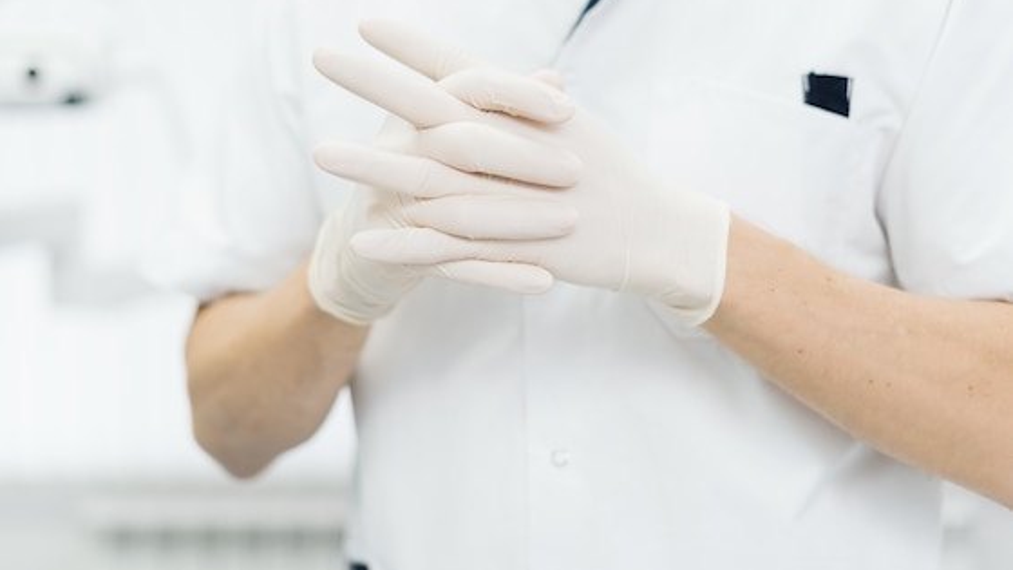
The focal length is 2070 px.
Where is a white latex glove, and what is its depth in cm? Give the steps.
Location: (605, 196)
Edges: (333, 76), (724, 275)
Size in pixels = √((724 - 333)² + (275 - 76)²) = 439 px
True size ≈ 21.3 cm
Distance from the camera = focal length × true size / size in pixels = 2070 × 21.3 / 439 = 100.4 cm
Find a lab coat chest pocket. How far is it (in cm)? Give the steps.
Location: (764, 160)
Edges: (652, 109), (869, 207)
Size in pixels = √((869 - 652)² + (207 - 109)²) = 238 px
True size ≈ 12.3 cm
Distance from the camera = focal length × true size / size in pixels = 2070 × 12.3 / 238 = 107.0 cm
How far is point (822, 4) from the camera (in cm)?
107.8
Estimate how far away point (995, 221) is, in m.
1.04
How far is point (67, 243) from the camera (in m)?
1.32
